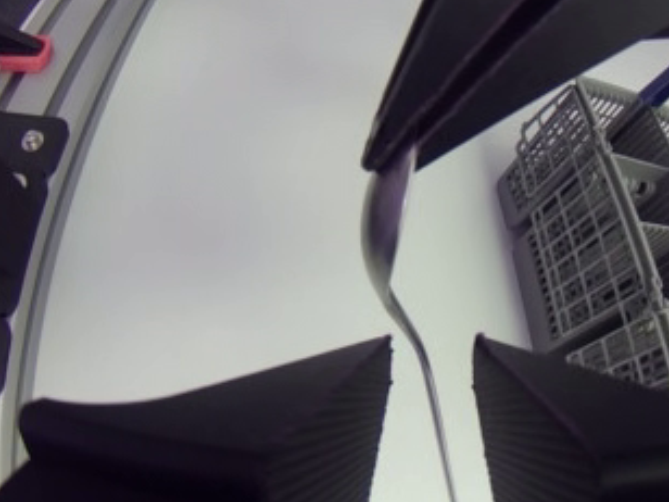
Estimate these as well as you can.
Query: depth of the spot at x=433, y=494
In inches, please.
Result: 10 inches
Query: What is the depth value of the spot at x=253, y=153? In inches, please.
Result: 13 inches
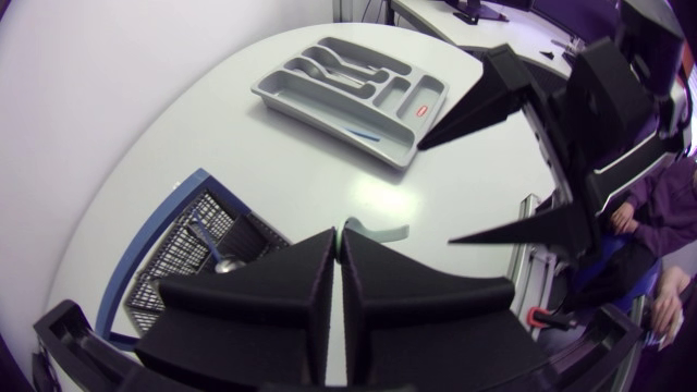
Query: depth of the spot at x=246, y=106
In inches, please.
Result: 21 inches
Query: What is the depth value of the spot at x=316, y=157? In inches, please.
Result: 18 inches
